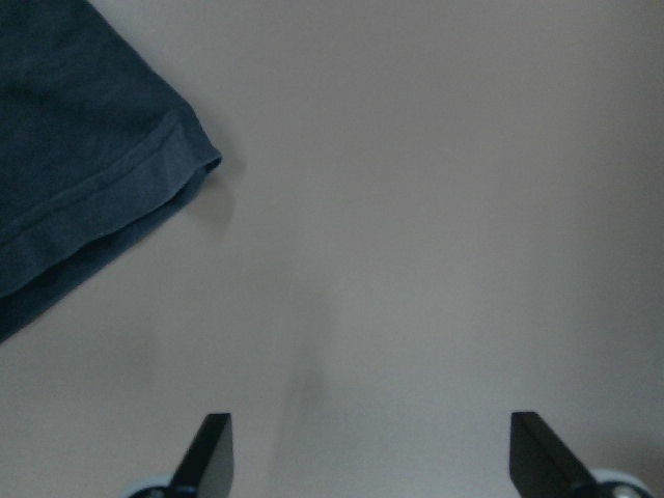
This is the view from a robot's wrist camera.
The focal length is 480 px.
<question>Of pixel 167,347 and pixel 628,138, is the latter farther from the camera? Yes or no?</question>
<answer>yes</answer>
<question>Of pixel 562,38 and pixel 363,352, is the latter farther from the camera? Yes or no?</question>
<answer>no</answer>
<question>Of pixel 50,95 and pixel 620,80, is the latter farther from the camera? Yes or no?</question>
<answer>yes</answer>
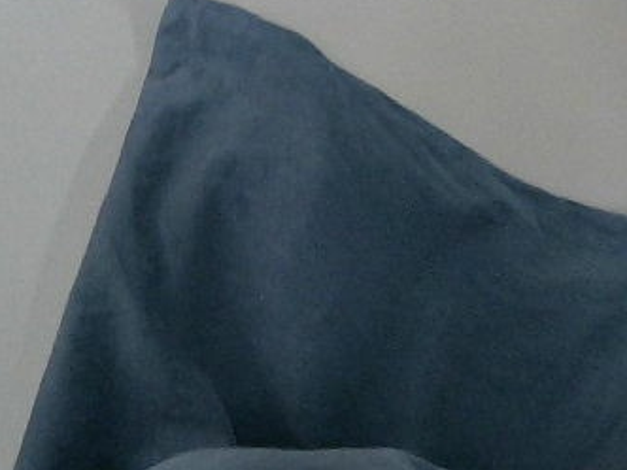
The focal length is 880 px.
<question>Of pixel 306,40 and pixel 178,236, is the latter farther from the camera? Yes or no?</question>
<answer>no</answer>
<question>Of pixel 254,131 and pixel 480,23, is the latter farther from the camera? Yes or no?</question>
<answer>yes</answer>
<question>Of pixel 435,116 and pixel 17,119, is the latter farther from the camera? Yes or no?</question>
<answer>no</answer>
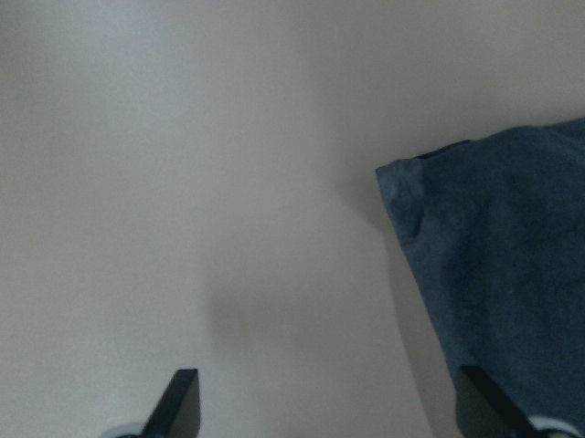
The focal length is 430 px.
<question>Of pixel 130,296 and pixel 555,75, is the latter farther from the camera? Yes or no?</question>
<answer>yes</answer>
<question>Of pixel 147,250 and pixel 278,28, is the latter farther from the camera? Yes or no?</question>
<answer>yes</answer>
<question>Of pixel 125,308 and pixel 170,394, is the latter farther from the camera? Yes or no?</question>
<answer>no</answer>
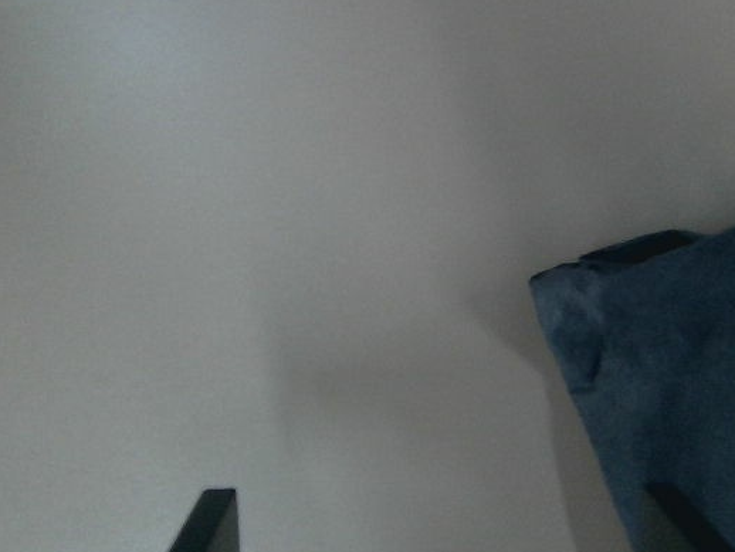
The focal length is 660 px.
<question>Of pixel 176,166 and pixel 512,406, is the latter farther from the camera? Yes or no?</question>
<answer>no</answer>
